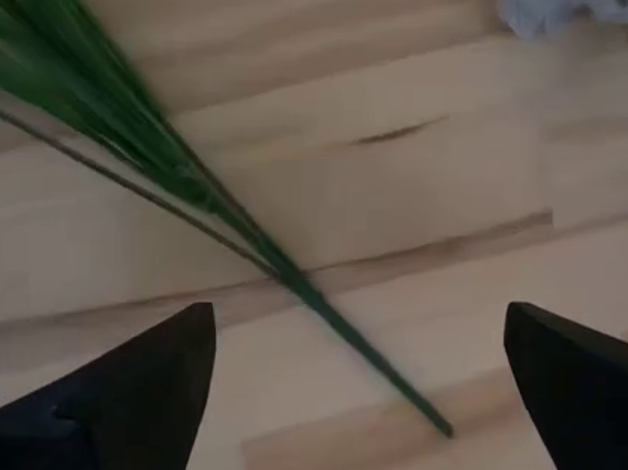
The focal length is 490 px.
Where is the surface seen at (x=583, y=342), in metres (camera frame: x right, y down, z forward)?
(0.046, 0.018, 0.081)

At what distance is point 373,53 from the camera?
15.2cm

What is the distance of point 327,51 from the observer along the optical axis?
150 mm

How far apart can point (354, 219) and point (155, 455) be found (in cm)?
10.2

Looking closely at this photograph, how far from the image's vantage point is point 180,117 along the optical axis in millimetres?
150

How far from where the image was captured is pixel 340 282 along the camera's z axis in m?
0.17

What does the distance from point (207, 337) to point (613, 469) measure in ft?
0.24

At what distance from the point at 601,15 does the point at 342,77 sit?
0.09 m

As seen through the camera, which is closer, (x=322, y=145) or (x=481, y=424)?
(x=322, y=145)

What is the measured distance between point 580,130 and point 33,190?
7.06 inches

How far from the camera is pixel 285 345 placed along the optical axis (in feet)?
0.55

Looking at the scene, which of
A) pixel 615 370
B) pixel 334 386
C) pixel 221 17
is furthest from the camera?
pixel 334 386

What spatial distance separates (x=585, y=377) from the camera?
7.8 cm

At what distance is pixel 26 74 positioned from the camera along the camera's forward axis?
13.7cm

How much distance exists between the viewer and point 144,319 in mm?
162

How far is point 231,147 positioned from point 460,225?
8.1 centimetres

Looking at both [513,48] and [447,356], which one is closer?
[513,48]

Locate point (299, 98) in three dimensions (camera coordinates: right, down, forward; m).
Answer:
(-0.005, -0.043, 0.152)

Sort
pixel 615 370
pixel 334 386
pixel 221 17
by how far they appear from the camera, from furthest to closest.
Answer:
1. pixel 334 386
2. pixel 221 17
3. pixel 615 370

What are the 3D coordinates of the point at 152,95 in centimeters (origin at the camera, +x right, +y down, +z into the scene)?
(-4.9, -4.2, 14.8)

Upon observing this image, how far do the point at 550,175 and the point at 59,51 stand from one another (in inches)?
6.28

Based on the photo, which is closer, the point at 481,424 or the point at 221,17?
the point at 221,17

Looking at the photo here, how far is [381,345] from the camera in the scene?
17.2cm
